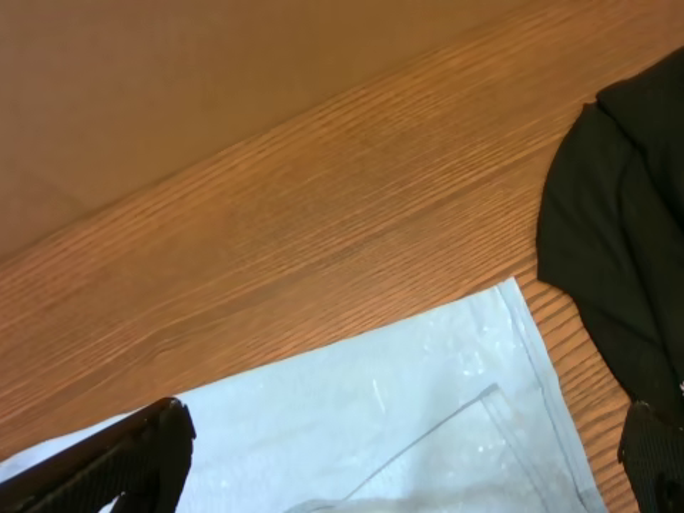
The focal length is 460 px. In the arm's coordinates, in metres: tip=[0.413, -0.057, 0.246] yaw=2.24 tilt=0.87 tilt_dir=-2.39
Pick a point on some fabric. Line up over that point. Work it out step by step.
Fabric: at (408, 419)
Spot straight below the gripper: (441, 457)
Gap right in the picture: about -0.024 m
Gap up in the picture: about 0.026 m
Picture right, in the arm's axes = (cos(yaw), sin(yaw)) = (cos(2.24), sin(2.24)) = (-0.620, 0.784)
Picture up, in the arm's axes = (-sin(yaw), cos(yaw)) = (-0.784, -0.620)
Move = gap right * picture right + gap up * picture up = -0.024 * (-0.620, 0.784) + 0.026 * (-0.784, -0.620) = (-0.006, -0.035) m
Goal = tip + move = (0.413, -0.057) + (-0.006, -0.035) = (0.407, -0.092) m
Length of the move = sqrt((-0.006)^2 + (-0.035)^2) = 0.036 m
Lined up already (within 0.02 m)? 0.036 >= 0.02, so no
